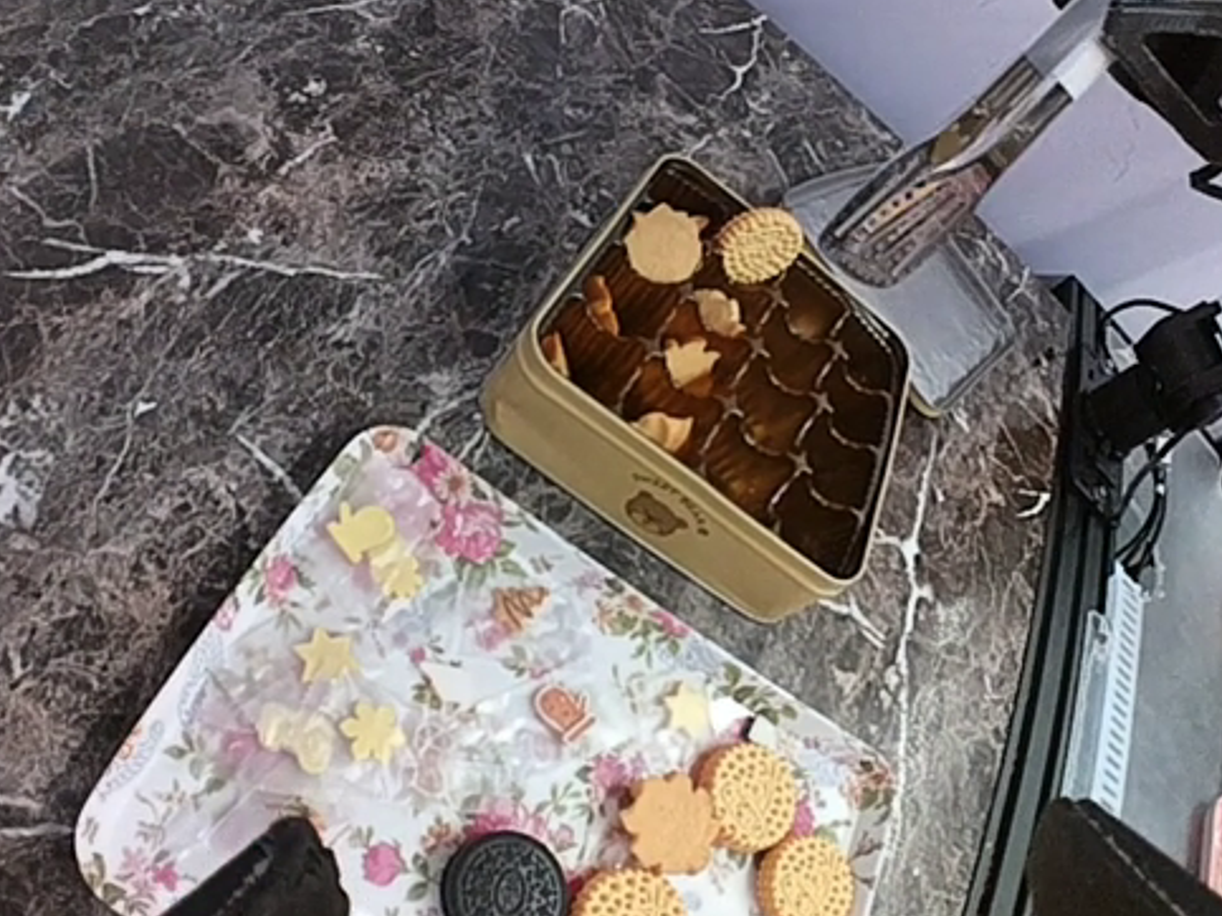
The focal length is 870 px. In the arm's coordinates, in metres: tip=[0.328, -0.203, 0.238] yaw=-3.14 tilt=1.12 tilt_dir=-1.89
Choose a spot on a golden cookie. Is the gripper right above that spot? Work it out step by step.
Golden cookie: pixel (747, 778)
Going straight down, the gripper lands at: (336, 890)
Offset right in the image ≈ 0.163 m
Offset up in the image ≈ 0.060 m
Image right, in the arm's axes = (cos(yaw), sin(yaw)) = (cos(-3.14), sin(-3.14)) = (-1.000, -0.002)
Image up, in the arm's axes = (-sin(yaw), cos(yaw)) = (0.002, -1.000)
Move = offset right × image right + offset up × image up = 0.163 × (-1.000, -0.002) + 0.060 × (0.002, -1.000) = (-0.163, -0.060) m
New position = tip + move = (0.328, -0.203) + (-0.163, -0.060) = (0.165, -0.263) m
Length of the move = √((-0.163)² + (-0.060)²) = 0.174 m
Lined up (within 0.02 m)? 0.174 ≥ 0.02, so no
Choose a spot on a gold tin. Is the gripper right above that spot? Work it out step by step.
Gold tin: pixel (762, 507)
Going straight down, the gripper lands at: (336, 890)
Offset right in the image ≈ 0.156 m
Offset up in the image ≈ 0.175 m
Image right, in the arm's axes = (cos(yaw), sin(yaw)) = (cos(-3.14), sin(-3.14)) = (-1.000, -0.002)
Image up, in the arm's axes = (-sin(yaw), cos(yaw)) = (0.002, -1.000)
Move = offset right × image right + offset up × image up = 0.156 × (-1.000, -0.002) + 0.175 × (0.002, -1.000) = (-0.156, -0.175) m
New position = tip + move = (0.328, -0.203) + (-0.156, -0.175) = (0.172, -0.378) m
Length of the move = √((-0.156)² + (-0.175)²) = 0.234 m
Lined up (within 0.02 m)? 0.234 ≥ 0.02, so no
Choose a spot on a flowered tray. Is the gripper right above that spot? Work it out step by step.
Flowered tray: pixel (471, 613)
Going straight down, the gripper lands at: (336, 890)
Offset right in the image ≈ 0.040 m
Offset up in the image ≈ 0.113 m
Image right, in the arm's axes = (cos(yaw), sin(yaw)) = (cos(-3.14), sin(-3.14)) = (-1.000, -0.002)
Image up, in the arm's axes = (-sin(yaw), cos(yaw)) = (0.002, -1.000)
Move = offset right × image right + offset up × image up = 0.040 × (-1.000, -0.002) + 0.113 × (0.002, -1.000) = (-0.040, -0.113) m
New position = tip + move = (0.328, -0.203) + (-0.040, -0.113) = (0.288, -0.316) m
Length of the move = √((-0.040)² + (-0.113)²) = 0.120 m
Lined up (within 0.02 m)? 0.120 ≥ 0.02, so no
